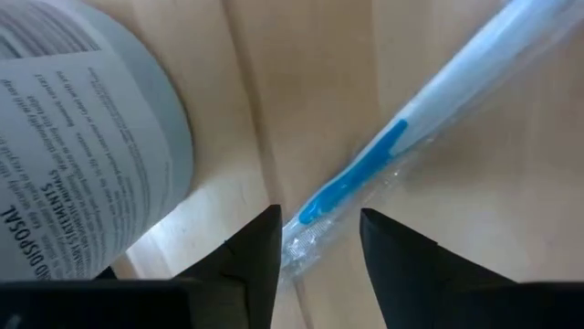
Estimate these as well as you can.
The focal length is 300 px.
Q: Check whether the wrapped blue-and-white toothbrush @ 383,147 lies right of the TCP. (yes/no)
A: Yes.
